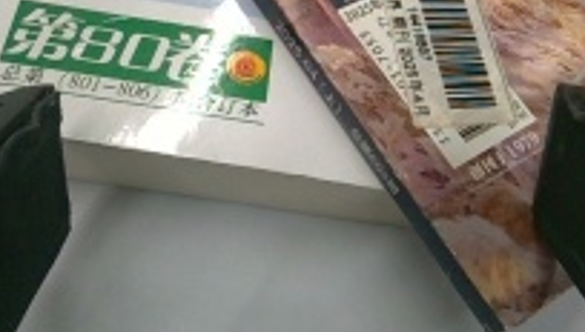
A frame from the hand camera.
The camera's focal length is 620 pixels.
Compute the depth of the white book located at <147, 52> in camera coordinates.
11.0 cm
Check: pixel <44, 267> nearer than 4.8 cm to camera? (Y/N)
N
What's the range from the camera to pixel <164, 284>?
11.1 cm
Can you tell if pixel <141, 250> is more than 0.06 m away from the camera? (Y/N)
Y
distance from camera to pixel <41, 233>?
8.4 cm
